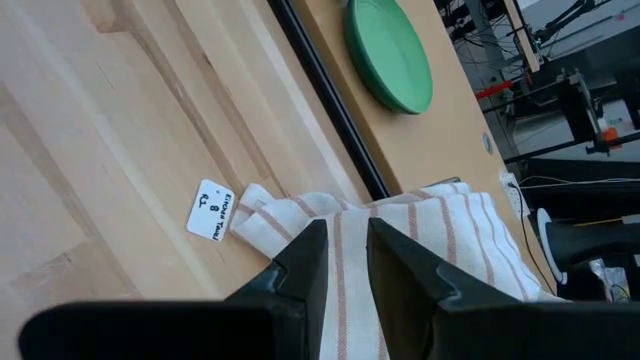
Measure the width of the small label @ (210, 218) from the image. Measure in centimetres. The small label @ (210, 218): about 3.4 cm.
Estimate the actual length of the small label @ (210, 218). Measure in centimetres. close to 4.8 cm
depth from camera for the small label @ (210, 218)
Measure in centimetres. Approximately 28.5 cm.
